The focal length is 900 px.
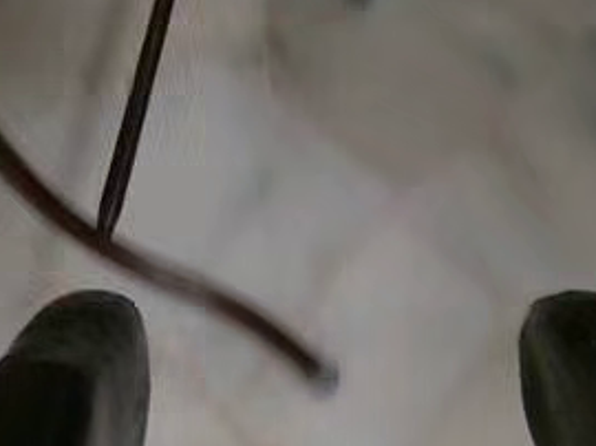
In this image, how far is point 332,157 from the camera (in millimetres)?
841

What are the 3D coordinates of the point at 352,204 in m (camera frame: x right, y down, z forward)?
(0.047, -0.018, 0.827)

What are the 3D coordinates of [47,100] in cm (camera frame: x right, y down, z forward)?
(-23.3, -11.5, 80.8)

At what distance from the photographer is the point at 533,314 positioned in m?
0.101

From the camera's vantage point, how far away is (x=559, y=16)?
92.5cm

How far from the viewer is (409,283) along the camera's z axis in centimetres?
80.9

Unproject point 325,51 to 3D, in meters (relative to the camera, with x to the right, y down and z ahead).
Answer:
(0.024, -0.167, 0.881)

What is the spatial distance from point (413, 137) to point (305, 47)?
13.8 centimetres

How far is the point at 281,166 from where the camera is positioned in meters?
0.828

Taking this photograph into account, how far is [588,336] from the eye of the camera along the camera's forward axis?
83mm

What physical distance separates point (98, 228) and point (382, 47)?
0.337m

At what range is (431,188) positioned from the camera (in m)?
0.846

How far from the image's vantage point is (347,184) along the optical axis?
0.834 meters

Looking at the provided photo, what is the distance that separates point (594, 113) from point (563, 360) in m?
0.854

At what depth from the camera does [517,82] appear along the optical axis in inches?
35.23
